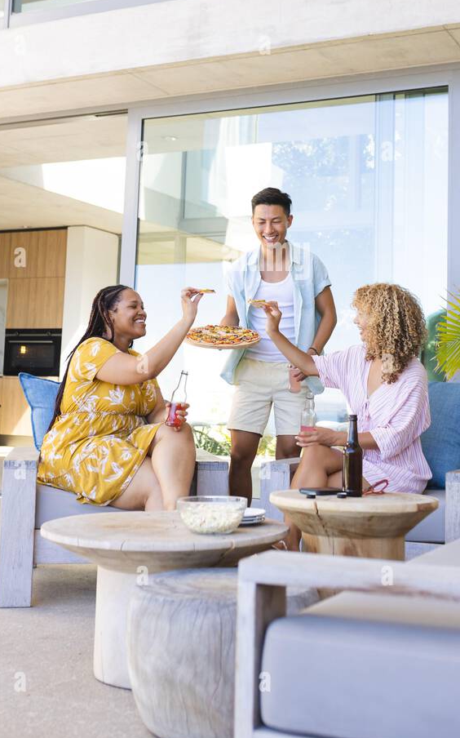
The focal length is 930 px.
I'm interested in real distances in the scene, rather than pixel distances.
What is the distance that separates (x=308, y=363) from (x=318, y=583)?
7.70ft

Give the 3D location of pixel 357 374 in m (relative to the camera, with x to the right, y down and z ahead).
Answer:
(0.46, 0.02, 3.32)

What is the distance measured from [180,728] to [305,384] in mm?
2287

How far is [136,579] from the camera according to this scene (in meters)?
2.35

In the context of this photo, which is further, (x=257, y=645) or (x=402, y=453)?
(x=402, y=453)

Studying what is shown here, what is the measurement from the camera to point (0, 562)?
3.17 meters

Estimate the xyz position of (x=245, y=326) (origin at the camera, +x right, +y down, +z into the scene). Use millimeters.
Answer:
(73, -197, 4279)

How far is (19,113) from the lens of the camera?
5.85 metres

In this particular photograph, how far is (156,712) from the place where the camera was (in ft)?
6.47

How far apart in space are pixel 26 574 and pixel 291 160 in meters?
2.74

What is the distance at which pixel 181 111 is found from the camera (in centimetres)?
533

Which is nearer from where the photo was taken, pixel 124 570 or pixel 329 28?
pixel 124 570

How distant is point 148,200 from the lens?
5377 mm

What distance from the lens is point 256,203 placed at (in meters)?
4.09

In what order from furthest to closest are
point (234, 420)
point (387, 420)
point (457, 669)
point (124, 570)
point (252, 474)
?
point (252, 474) → point (234, 420) → point (387, 420) → point (124, 570) → point (457, 669)

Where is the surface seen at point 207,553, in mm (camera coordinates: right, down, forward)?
(-50, 421, 2182)

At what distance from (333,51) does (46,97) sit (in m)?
1.88

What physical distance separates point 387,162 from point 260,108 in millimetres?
829

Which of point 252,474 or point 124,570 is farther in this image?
point 252,474

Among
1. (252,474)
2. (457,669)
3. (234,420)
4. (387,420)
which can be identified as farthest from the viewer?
(252,474)

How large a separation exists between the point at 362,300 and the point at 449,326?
67cm

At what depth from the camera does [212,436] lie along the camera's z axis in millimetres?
5220

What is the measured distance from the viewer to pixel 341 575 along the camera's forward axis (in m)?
1.41
